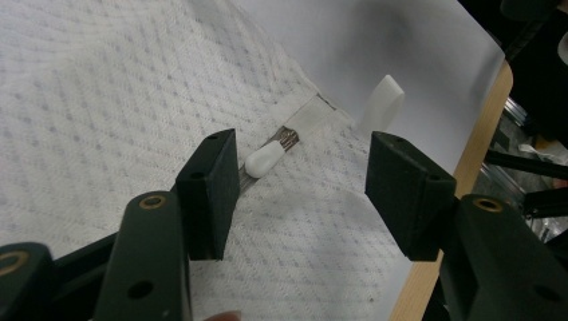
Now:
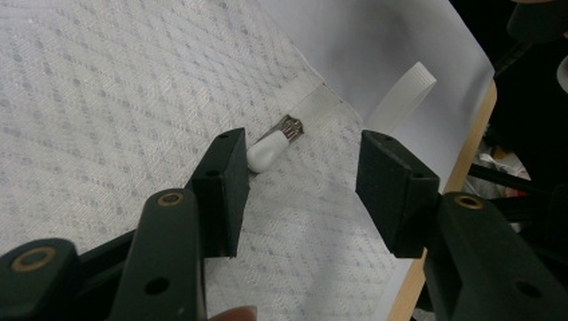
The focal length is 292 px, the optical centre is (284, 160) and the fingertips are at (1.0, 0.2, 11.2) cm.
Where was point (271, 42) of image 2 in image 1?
[269, 59]
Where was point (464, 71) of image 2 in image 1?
[472, 58]
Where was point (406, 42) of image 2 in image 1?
[407, 38]
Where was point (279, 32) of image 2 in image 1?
[275, 49]
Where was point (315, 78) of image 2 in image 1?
[309, 89]
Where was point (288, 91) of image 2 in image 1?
[283, 105]
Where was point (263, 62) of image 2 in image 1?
[262, 78]
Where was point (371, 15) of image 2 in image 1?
[371, 16]
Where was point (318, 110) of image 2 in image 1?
[312, 119]
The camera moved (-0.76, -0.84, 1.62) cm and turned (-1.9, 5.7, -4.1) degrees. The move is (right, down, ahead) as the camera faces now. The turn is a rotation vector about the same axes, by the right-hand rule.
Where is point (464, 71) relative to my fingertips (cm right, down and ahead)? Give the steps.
In image 1: (472, 58)
Lens distortion: small
Without the rotation = (472, 58) rotated by (1.9, -5.7, 4.1) degrees = (442, 65)
Shift in x = 442 - 464 = -22 px
Pixels from centre = 442 - 284 = 158 px
Depth = (focal length · move right - pixels from centre · move ahead) / shift = (292 · (-0.76) - 158 · 1.62) / (-22) = (-221.92 - 255.96) / (-22) = -477.88 / (-22) = 21.7 cm
Right of the camera ≈ 13.5 cm
Down from the camera ≈ -6.7 cm
Offset = (right, down, depth) - fingertips = (13.5, -6.7, 21.7) - (1.0, 0.2, 11.2) = (12.5, -6.9, 10.5) cm
Between the fingers? no
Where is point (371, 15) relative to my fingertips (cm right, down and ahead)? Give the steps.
In image 1: (371, 16)
Lens distortion: small
Without the rotation = (371, 16) rotated by (1.9, -5.7, 4.1) degrees = (352, 13)
Shift in x = 352 - 371 = -19 px
Pixels from centre = 352 - 284 = 68 px
Depth = (focal length · move right - pixels from centre · move ahead) / shift = (292 · (-0.76) - 68 · 1.62) / (-19) = (-221.92 - 110.16) / (-19) = -332.08 / (-19) = 17.5 cm
Right of the camera = (x - centre x) · depth / focal length = (371 - 284) · 17.5 / 292 = 5.2 cm
Down from the camera = (y - centre y) · depth / focal length = (15 - 160) · 17.5 / 292 = -8.7 cm
Offset = (right, down, depth) - fingertips = (5.2, -8.7, 17.5) - (1.0, 0.2, 11.2) = (4.2, -8.9, 6.3) cm
Between the fingers? no
